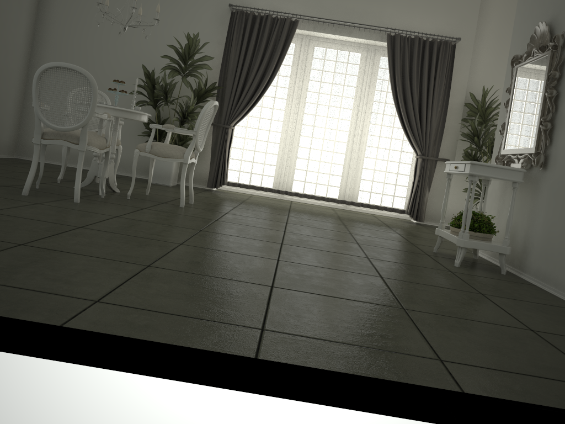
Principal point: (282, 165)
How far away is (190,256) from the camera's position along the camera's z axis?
2.61 m

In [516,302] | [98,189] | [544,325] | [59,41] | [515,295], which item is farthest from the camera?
[59,41]

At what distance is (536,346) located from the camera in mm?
1984

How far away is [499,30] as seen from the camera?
7280 mm

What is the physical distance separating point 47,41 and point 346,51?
442 centimetres

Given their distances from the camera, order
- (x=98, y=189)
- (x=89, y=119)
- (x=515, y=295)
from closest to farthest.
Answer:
(x=515, y=295), (x=89, y=119), (x=98, y=189)

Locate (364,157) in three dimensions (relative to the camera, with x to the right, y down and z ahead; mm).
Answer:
(1173, -127, 6975)

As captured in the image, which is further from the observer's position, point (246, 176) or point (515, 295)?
point (246, 176)

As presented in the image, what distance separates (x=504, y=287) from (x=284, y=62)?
4.75 meters

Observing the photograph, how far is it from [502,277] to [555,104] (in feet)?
4.38

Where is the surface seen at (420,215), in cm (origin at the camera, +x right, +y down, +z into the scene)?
(192, 69, 681)

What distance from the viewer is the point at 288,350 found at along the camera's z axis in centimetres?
153

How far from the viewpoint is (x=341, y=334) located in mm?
1759

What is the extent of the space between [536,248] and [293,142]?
13.1 ft

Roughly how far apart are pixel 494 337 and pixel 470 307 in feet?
1.47

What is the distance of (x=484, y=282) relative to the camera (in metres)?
3.19

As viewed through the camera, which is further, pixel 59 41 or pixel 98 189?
pixel 59 41

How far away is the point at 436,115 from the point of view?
22.2ft

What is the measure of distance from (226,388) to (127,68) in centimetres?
648

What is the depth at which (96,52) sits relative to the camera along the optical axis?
7.20m

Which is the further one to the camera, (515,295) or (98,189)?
(98,189)

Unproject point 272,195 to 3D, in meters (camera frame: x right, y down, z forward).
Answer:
(-0.15, 0.45, 7.36)

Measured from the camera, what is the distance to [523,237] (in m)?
3.77
